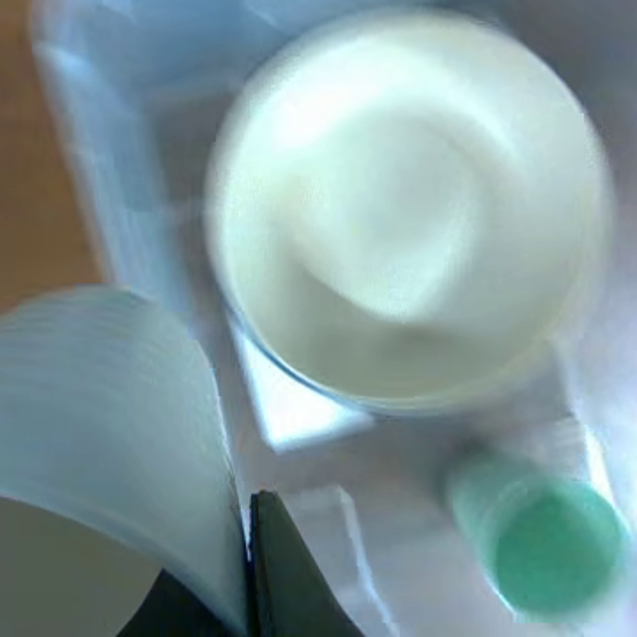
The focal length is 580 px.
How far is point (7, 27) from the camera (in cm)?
37.1
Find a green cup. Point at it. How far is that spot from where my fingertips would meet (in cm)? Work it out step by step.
Where the fingertips would meet: pixel (240, 523), depth: about 9.5 cm
Green cup: pixel (540, 524), depth: about 31.6 cm
Ahead = object depth - fingertip depth = 31.6 - 9.5 = 22.1 cm
Right of the fingertips: about 16.4 cm
Down from the fingertips: about 8.0 cm
Total distance = sqrt(ahead^2 + right^2 + down^2) = sqrt(22.1^2 + 16.4^2 + 8.0^2) = 28.7 cm
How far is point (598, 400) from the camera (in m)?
0.39
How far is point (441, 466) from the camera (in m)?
0.39
